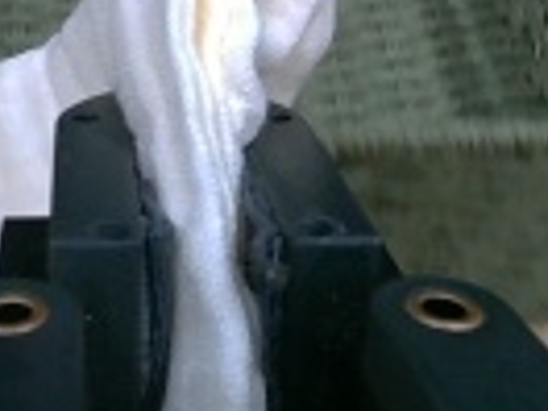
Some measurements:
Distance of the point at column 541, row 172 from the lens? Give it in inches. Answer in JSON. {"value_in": 9.5}
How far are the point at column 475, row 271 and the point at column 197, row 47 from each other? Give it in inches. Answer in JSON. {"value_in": 8.4}
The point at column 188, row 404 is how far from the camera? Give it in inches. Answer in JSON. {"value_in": 3.2}
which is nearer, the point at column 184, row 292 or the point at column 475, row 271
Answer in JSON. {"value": "point at column 184, row 292"}
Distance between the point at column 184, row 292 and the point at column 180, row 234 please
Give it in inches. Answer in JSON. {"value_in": 0.2}
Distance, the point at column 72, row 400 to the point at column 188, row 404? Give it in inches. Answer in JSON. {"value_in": 0.9}
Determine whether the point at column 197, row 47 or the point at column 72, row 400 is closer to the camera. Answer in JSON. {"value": "point at column 72, row 400"}
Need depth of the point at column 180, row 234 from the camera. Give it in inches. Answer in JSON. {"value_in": 3.4}
